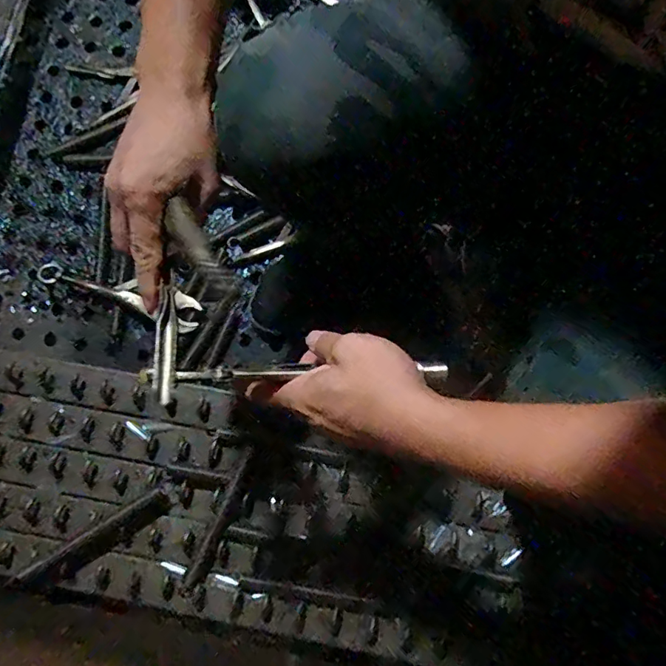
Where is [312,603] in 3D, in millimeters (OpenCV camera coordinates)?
(-26, 339, 628)

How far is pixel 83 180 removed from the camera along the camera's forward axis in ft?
2.651

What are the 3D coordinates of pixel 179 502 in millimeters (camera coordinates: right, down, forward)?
(-201, 221, 653)

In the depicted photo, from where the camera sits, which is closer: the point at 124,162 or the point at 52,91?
the point at 124,162

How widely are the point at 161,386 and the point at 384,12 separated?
2.330 ft

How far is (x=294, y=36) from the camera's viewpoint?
774 millimetres

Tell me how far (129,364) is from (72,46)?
0.557 m

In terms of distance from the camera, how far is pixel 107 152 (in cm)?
82.5

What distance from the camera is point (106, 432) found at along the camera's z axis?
0.671m

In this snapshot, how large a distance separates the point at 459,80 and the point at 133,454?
71.5 cm

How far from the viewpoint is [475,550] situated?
631 mm

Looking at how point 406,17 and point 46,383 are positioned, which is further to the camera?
point 406,17

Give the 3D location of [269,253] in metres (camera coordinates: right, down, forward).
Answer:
(-0.101, -0.125, 0.787)

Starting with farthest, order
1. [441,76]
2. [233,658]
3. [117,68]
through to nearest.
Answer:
[117,68] → [441,76] → [233,658]

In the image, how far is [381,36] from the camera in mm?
771

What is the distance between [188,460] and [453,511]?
35.3cm

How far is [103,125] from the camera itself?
2.674ft

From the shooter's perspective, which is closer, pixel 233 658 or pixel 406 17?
pixel 233 658

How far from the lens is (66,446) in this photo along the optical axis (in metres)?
0.672

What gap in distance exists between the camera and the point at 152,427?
674 mm

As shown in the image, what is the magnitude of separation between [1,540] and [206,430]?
296 millimetres

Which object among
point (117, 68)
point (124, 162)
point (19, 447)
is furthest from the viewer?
point (117, 68)

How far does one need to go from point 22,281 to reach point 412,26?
73.0 cm
